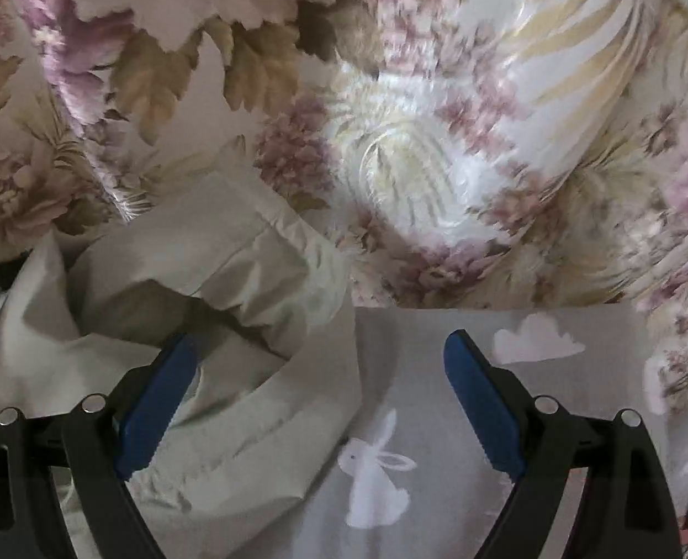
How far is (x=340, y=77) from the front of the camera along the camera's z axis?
0.199 metres

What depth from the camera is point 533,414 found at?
0.230 ft

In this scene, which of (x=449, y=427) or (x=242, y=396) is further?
(x=449, y=427)

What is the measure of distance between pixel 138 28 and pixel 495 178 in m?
0.213

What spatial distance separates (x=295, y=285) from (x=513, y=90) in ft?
0.493

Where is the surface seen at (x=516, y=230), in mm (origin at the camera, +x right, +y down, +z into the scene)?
(120, -31, 214)

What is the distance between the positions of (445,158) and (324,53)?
0.106 meters

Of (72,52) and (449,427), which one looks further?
(449,427)

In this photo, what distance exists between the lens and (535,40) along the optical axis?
0.363 feet

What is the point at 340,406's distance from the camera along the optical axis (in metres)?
0.155

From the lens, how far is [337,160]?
0.862 feet

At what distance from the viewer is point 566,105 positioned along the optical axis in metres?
0.126

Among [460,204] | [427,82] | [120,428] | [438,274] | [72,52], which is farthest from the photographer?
[438,274]

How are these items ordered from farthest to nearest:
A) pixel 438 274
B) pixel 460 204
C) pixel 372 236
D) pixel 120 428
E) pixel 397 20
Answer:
pixel 372 236
pixel 438 274
pixel 460 204
pixel 397 20
pixel 120 428

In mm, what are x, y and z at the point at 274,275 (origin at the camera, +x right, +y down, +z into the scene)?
(-33, -2, 163)

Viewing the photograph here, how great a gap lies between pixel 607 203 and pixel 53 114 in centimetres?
51.1

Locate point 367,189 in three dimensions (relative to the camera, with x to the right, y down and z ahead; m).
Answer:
(0.019, -0.071, 0.267)

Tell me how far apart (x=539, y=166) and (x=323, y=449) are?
0.614 ft

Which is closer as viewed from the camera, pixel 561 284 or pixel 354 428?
pixel 354 428

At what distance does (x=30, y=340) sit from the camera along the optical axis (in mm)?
87

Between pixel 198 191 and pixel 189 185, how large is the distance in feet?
0.208

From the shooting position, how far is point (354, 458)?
0.162m

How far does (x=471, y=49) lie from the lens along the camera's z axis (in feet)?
0.448
